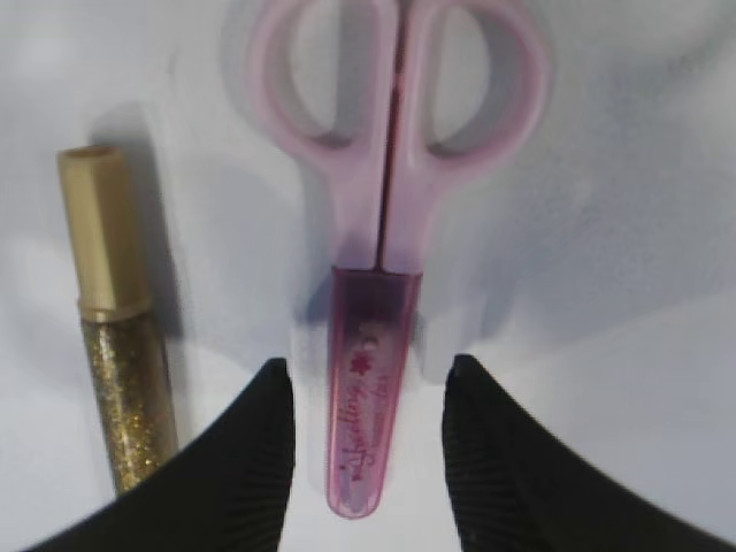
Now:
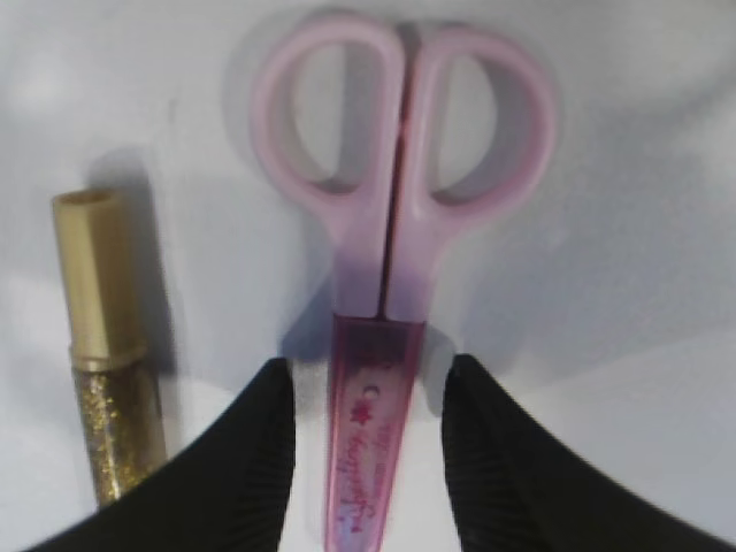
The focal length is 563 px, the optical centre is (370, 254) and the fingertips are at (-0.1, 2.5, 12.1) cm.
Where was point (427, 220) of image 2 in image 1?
[422, 173]
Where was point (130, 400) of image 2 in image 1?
[137, 352]
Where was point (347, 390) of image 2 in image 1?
[347, 341]
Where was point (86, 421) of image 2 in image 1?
[96, 371]
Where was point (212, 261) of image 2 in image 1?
[214, 217]
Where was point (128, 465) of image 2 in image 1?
[136, 414]
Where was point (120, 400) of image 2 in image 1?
[127, 351]
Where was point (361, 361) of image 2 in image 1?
[359, 314]
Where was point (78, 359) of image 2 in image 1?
[87, 311]
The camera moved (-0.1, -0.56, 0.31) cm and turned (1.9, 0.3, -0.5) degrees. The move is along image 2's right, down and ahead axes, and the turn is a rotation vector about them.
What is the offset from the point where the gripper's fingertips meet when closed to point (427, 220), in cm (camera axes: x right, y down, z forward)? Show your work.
Same point in image 1: (422, 173)
Lens distortion: small
Without the rotation = (422, 173) rotated by (-1.9, -0.3, 0.5) degrees = (419, 192)
Shift in y = 192 − 220 = -28 px
Pixels from centre = 192 − 254 = -62 px
Depth = (focal length × move down − pixels from centre × move ahead) ÷ shift = (563 × (-0.56) − (-62) × 0.31) ÷ (-28) = (-315.28 − (-19.22)) ÷ (-28) = -296.06 ÷ (-28) = 10.6 cm
Right of the camera = (x − centre x) × depth ÷ focal length = (427 − 370) × 10.6 ÷ 563 = 1.1 cm
Down from the camera = (y − centre y) × depth ÷ focal length = (220 − 254) × 10.6 ÷ 563 = -0.6 cm
Offset = (right, down, depth) − fingertips = (1.1, -0.6, 10.6) − (-0.1, 2.5, 12.1) = (1.2, -3.1, -1.5) cm
Would the fingertips close on that exact spot? no
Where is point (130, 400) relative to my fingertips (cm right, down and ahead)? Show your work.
Same point in image 1: (137, 352)
Lens distortion: small
Without the rotation = (137, 352) rotated by (-1.9, -0.3, 0.5) degrees = (131, 370)
Shift in y = 370 − 400 = -30 px
Pixels from centre = 370 − 254 = 116 px
Depth = (focal length × move down − pixels from centre × move ahead) ÷ shift = (563 × (-0.56) − 116 × 0.31) ÷ (-30) = (-315.28 − 35.96) ÷ (-30) = -351.24 ÷ (-30) = 11.7 cm
Right of the camera = (x − centre x) × depth ÷ focal length = (130 − 370) × 11.7 ÷ 563 = -5.0 cm
Down from the camera = (y − centre y) × depth ÷ focal length = (400 − 254) × 11.7 ÷ 563 = 3.0 cm
Offset = (right, down, depth) − fingertips = (-5.0, 3.0, 11.7) − (-0.1, 2.5, 12.1) = (-4.9, 0.5, -0.4) cm
Would the fingertips close on that exact spot? maybe
